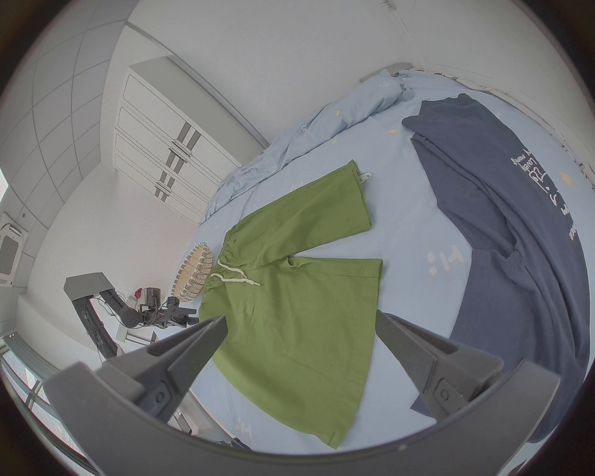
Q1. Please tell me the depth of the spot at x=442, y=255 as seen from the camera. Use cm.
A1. About 16.5 cm from the camera.

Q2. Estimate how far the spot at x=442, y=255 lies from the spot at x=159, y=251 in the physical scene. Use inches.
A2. Roughly 142.7 in in a straight line.

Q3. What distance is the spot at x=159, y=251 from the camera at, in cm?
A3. Approximately 246.0 cm.

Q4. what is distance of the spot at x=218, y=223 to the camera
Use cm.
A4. I'd say 88.7 cm.

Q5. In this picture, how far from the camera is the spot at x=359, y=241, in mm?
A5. The camera is 262 mm from the spot at x=359, y=241.

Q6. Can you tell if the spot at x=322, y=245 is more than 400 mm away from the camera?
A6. No.

